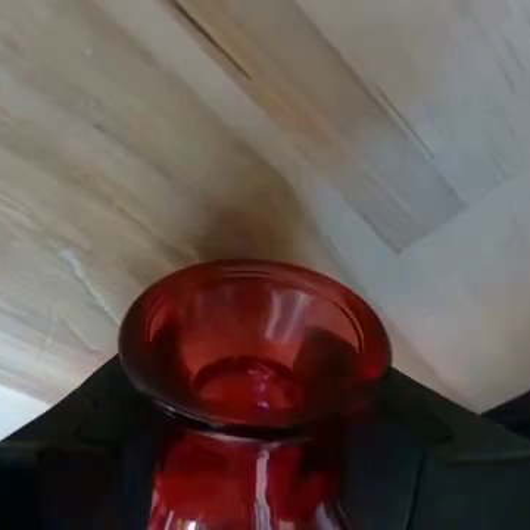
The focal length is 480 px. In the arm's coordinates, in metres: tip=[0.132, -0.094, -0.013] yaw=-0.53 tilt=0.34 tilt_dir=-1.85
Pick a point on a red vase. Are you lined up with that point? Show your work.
Red vase: at (255, 355)
Spot straight below the gripper: (245, 352)
Gap right in the image: about 0.000 m
Gap up in the image: about 0.008 m
Image right, in the arm's axes = (cos(yaw), sin(yaw)) = (cos(-0.53), sin(-0.53)) = (0.863, -0.506)
Image up, in the arm's axes = (-sin(yaw), cos(yaw)) = (0.506, 0.863)
Move = gap right * image right + gap up * image up = 0.000 * (0.863, -0.506) + 0.008 * (0.506, 0.863) = (0.004, 0.007) m
New position = tip + move = (0.132, -0.094) + (0.004, 0.007) = (0.136, -0.087) m
Length of the move = sqrt(0.004^2 + 0.007^2) = 0.008 m
Lined up (within 0.02 m)? 0.008 < 0.02, so yes
